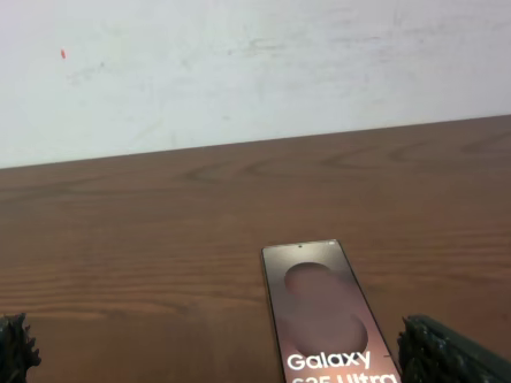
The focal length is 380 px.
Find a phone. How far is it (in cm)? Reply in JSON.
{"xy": [338, 368], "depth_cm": 25.3}
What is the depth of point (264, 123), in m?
0.600
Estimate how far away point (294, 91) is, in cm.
57.4
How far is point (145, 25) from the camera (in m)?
0.530
